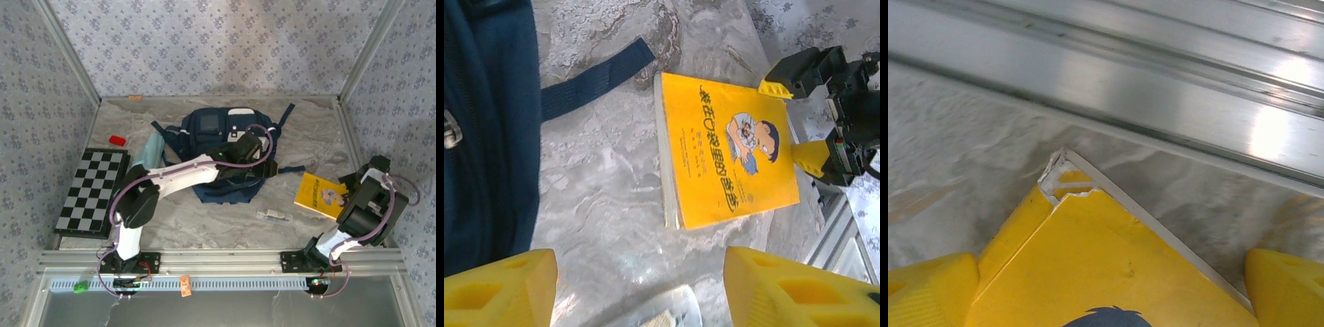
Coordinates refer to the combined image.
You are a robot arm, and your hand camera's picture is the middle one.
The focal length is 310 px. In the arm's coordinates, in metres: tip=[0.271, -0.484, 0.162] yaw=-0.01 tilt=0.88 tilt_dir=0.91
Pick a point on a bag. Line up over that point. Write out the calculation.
Bag: pixel (460, 117)
Where the gripper would land: (517, 237)
Error right in the picture ≈ -0.047 m
Error up in the picture ≈ 0.058 m
Picture right, in the arm's axes = (cos(yaw), sin(yaw)) = (cos(-0.01), sin(-0.01)) = (1.000, -0.010)
Picture up, in the arm's axes = (-sin(yaw), cos(yaw)) = (0.010, 1.000)
Move = error right · picture right + error up · picture up = -0.047 · (1.000, -0.010) + 0.058 · (0.010, 1.000) = (-0.046, 0.058) m
New position = tip + move = (0.271, -0.484) + (-0.046, 0.058) = (0.225, -0.426) m
Length of the move = √((-0.046)² + 0.058²) = 0.074 m
Lined up before the move (within 0.02 m)? 0.074 ≥ 0.02, so no
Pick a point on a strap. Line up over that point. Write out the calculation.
Strap: pixel (592, 86)
Where the gripper would land: (517, 237)
Error right in the picture ≈ 0.048 m
Error up in the picture ≈ 0.117 m
Picture right, in the arm's axes = (cos(yaw), sin(yaw)) = (cos(-0.01), sin(-0.01)) = (1.000, -0.010)
Picture up, in the arm's axes = (-sin(yaw), cos(yaw)) = (0.010, 1.000)
Move = error right · picture right + error up · picture up = 0.048 · (1.000, -0.010) + 0.117 · (0.010, 1.000) = (0.049, 0.117) m
New position = tip + move = (0.271, -0.484) + (0.049, 0.117) = (0.320, -0.367) m
Length of the move = √(0.049² + 0.117²) = 0.127 m
Lined up before the move (within 0.02 m)? 0.127 ≥ 0.02, so no
